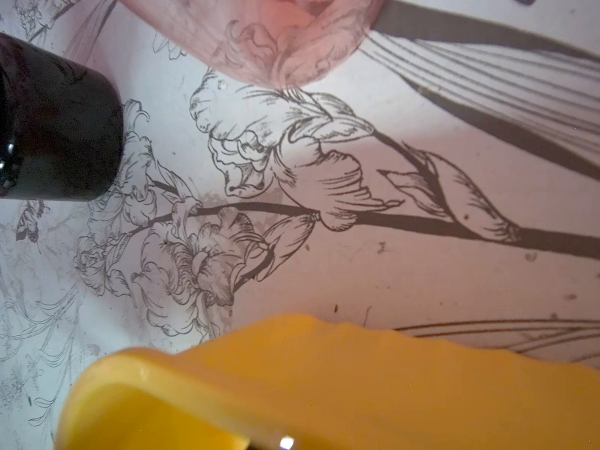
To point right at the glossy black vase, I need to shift 159mm to the left and 77mm up.
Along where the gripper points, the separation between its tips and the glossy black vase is 91mm.
